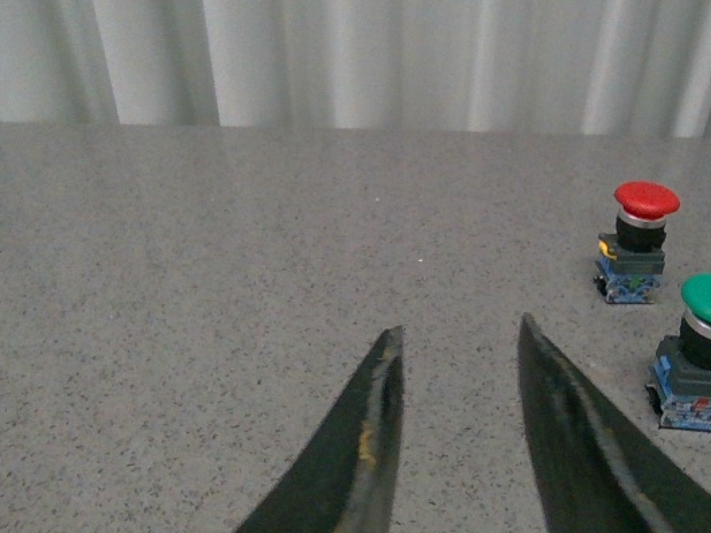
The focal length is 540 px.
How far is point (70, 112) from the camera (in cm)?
68.9
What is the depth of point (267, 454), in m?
0.256
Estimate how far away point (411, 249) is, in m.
0.416
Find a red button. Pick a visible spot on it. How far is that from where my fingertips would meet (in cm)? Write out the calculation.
Where the fingertips would meet: pixel (456, 323), depth ≈ 10.2 cm
Red button: pixel (647, 201), depth ≈ 32.7 cm
Ahead = object depth - fingertip depth = 32.7 - 10.2 = 22.5 cm
Right of the fingertips ≈ 13.9 cm
Down from the fingertips ≈ -3.4 cm
Total distance = √(ahead² + right² + down²) = √(22.5² + 13.9² + (-3.4)²) = 26.7 cm
